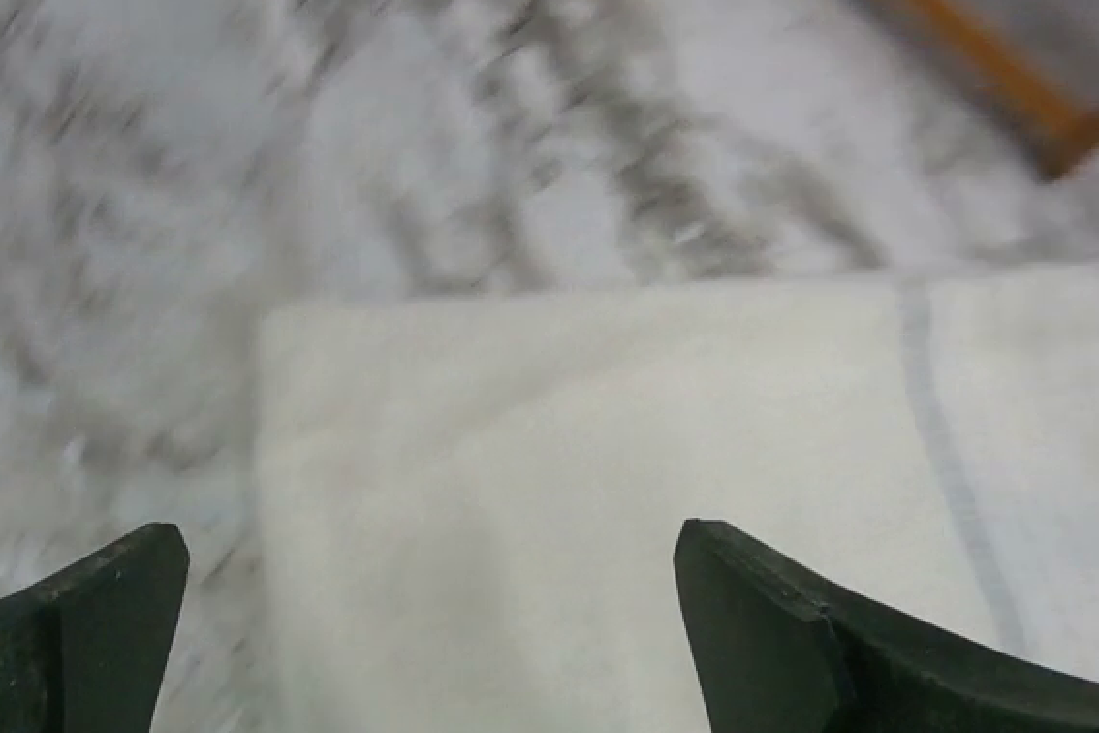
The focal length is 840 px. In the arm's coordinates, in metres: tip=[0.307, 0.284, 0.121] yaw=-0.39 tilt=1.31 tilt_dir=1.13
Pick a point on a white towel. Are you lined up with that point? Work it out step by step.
White towel: at (871, 417)
Going straight down, the gripper lands at: (379, 641)
Error right in the image ≈ 0.172 m
Error up in the image ≈ 0.082 m
Image right, in the arm's axes = (cos(yaw), sin(yaw)) = (cos(-0.39), sin(-0.39)) = (0.925, -0.380)
Image up, in the arm's axes = (-sin(yaw), cos(yaw)) = (0.380, 0.925)
Move = error right × image right + error up × image up = 0.172 × (0.925, -0.380) + 0.082 × (0.380, 0.925) = (0.190, 0.010) m
Goal = tip + move = (0.307, 0.284) + (0.190, 0.010) = (0.497, 0.294) m
Length of the move = √(0.190² + 0.010²) = 0.190 m
Lined up (within 0.02 m)? 0.190 ≥ 0.02, so no
